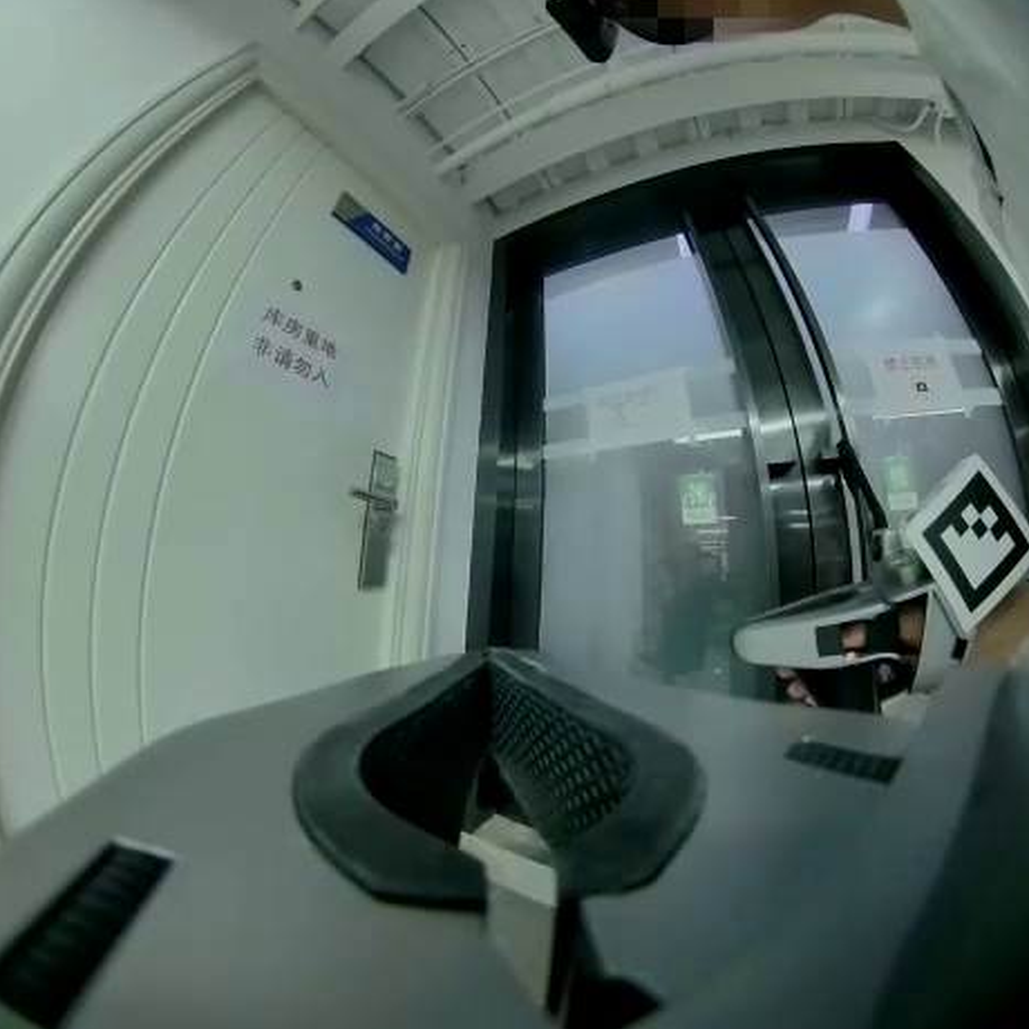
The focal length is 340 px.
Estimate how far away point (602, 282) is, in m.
1.202
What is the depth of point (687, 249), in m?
0.996
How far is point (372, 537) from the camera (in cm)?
78.2
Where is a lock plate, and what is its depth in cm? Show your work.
Pixel: (374, 520)
Opposite edges: (374, 450), (374, 589)
Size in pixels = 589 − 450 = 139 px
Physical size ≈ 34.2 cm
Depth = focal length × physical size / size in pixels = 340 × 34.2 / 139 = 83.7 cm
